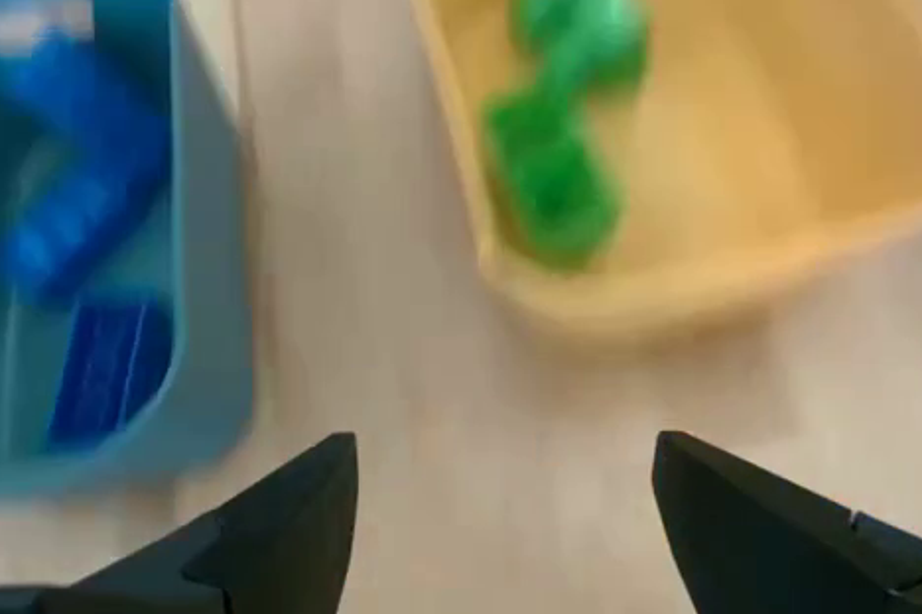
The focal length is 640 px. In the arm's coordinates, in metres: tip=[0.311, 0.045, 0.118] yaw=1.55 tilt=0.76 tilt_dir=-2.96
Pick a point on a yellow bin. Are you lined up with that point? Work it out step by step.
Yellow bin: pixel (806, 136)
Going straight down, the gripper lands at: (540, 529)
Offset right in the image ≈ 0.109 m
Offset up in the image ≈ 0.142 m
Image right, in the arm's axes = (cos(yaw), sin(yaw)) = (cos(1.55), sin(1.55)) = (0.021, 1.000)
Image up, in the arm's axes = (-sin(yaw), cos(yaw)) = (-1.000, 0.021)
Move = offset right · image right + offset up · image up = 0.109 · (0.021, 1.000) + 0.142 · (-1.000, 0.021) = (-0.140, 0.112) m
Target = tip + move = (0.311, 0.045) + (-0.140, 0.112) = (0.171, 0.157) m
Length of the move = √((-0.140)² + 0.112²) = 0.179 m
Lined up (within 0.02 m)? 0.179 ≥ 0.02, so no
